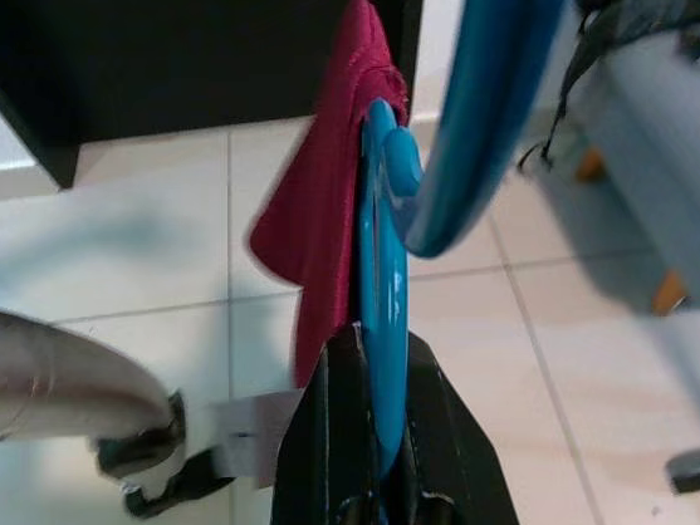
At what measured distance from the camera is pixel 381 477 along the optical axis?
0.220 ft

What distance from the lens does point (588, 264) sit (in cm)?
101.8

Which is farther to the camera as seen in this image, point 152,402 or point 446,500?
point 152,402

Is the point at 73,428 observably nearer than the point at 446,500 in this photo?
No

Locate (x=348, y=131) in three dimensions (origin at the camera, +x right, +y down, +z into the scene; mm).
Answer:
(-1, -31, 121)

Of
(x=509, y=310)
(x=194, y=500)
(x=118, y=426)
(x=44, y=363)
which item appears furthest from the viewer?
(x=509, y=310)

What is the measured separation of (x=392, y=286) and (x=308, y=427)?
0.91 inches

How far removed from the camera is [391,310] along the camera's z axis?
0.241 ft

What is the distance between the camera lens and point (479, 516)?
0.205 feet

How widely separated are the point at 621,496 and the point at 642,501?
29mm

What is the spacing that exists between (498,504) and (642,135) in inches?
36.60

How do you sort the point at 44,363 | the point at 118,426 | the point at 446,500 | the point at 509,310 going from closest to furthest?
1. the point at 446,500
2. the point at 44,363
3. the point at 118,426
4. the point at 509,310

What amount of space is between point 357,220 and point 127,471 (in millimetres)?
507

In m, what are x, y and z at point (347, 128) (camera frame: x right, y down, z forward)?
(-0.001, -0.032, 0.122)

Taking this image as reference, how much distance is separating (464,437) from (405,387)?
0.035 feet

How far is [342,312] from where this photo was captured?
0.114 m

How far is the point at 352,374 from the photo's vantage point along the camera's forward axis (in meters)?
0.079

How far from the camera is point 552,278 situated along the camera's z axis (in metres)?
1.008

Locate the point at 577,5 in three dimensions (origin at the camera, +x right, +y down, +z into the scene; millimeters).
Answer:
(390, -442, 903)

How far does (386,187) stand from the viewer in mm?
73

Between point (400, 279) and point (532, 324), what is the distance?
0.945 m

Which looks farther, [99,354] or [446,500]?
[99,354]

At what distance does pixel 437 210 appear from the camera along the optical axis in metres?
0.063
